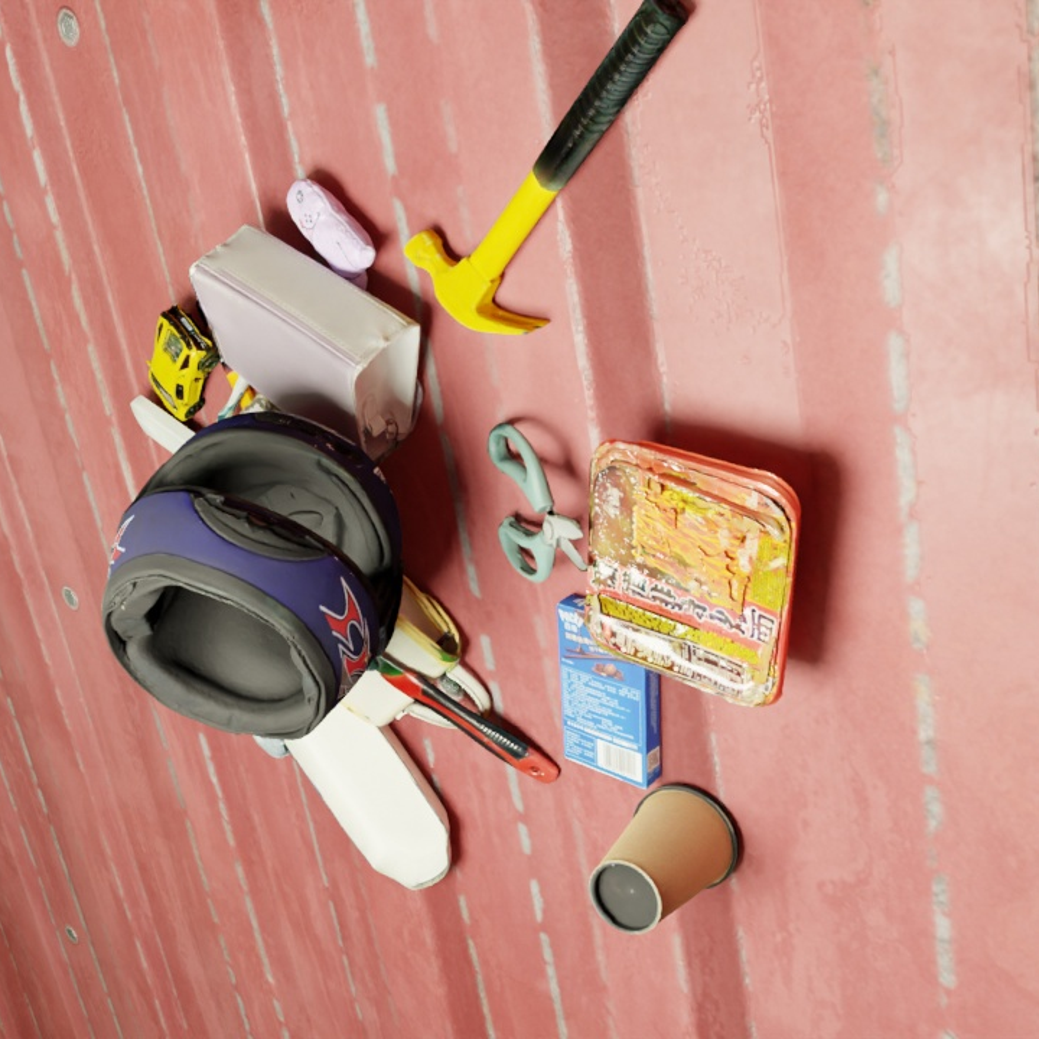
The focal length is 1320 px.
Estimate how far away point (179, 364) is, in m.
1.326
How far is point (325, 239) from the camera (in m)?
1.112
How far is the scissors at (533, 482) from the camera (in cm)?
105.6
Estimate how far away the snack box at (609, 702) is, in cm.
111.6
